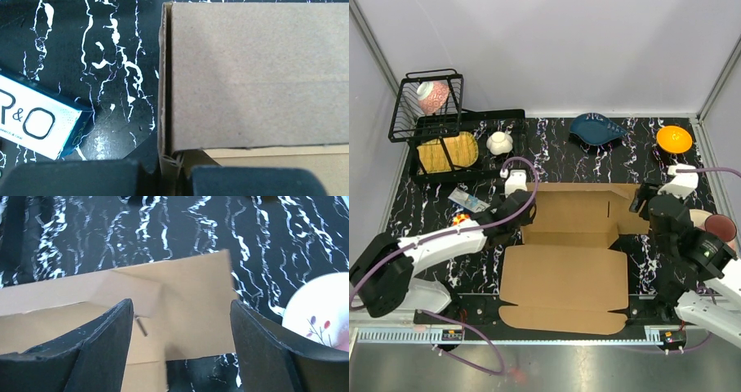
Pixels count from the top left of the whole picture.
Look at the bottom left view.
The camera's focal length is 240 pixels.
1. In a straight line, how far is the white plate at (328, 308) from the fingertips? Use millimeters. Number only.
316
